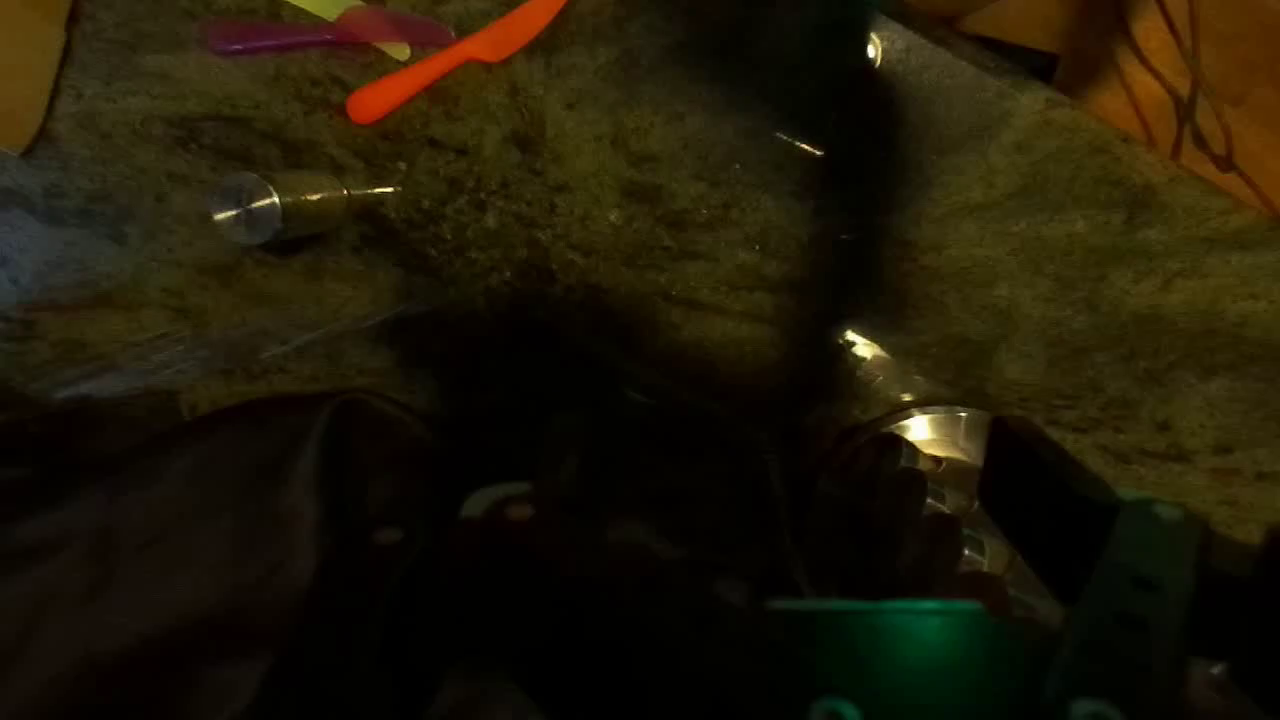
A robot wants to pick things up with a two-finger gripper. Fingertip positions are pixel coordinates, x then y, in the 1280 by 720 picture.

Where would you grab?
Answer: [[256, 154], [280, 256]]

